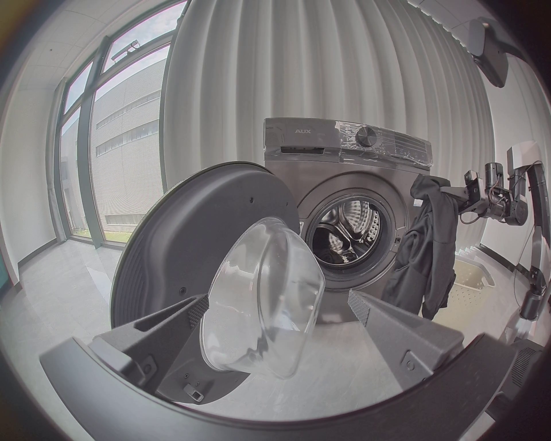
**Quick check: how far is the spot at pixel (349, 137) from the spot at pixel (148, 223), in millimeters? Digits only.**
461

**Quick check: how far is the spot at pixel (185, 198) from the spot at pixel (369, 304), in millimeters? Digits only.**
161

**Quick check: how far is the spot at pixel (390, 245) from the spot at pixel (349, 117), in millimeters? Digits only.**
718

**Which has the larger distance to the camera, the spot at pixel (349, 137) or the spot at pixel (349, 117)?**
spot at pixel (349, 117)

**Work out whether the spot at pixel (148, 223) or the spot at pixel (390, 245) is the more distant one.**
spot at pixel (390, 245)

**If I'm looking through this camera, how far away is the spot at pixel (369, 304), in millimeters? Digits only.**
71

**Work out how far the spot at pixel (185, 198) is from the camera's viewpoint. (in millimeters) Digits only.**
121

